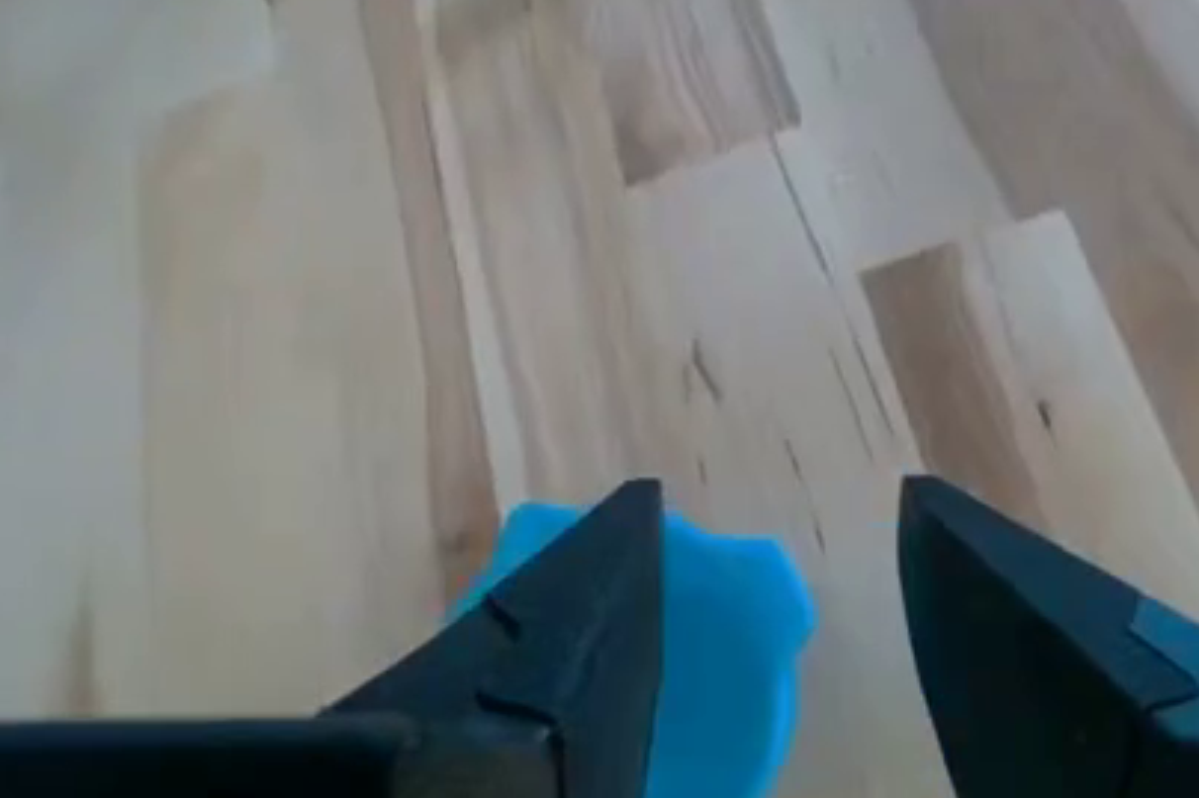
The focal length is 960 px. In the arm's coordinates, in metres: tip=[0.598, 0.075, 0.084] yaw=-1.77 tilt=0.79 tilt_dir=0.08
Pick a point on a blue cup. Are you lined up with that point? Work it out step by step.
Blue cup: pixel (737, 606)
Going straight down, the gripper lands at: (871, 609)
Error right in the picture ≈ -0.018 m
Error up in the picture ≈ -0.004 m
Picture right, in the arm's axes = (cos(yaw), sin(yaw)) = (cos(-1.77), sin(-1.77)) = (-0.198, -0.980)
Picture up, in the arm's axes = (-sin(yaw), cos(yaw)) = (0.980, -0.198)
Move = error right * picture right + error up * picture up = -0.018 * (-0.198, -0.980) + (-0.004) * (0.980, -0.198) = (0.000, 0.018) m
Target = tip + move = (0.598, 0.075) + (0.000, 0.018) = (0.598, 0.093) m
Length of the move = sqrt(0.000^2 + 0.018^2) = 0.018 m
Lined up (within 0.02 m)? 0.018 < 0.02, so yes
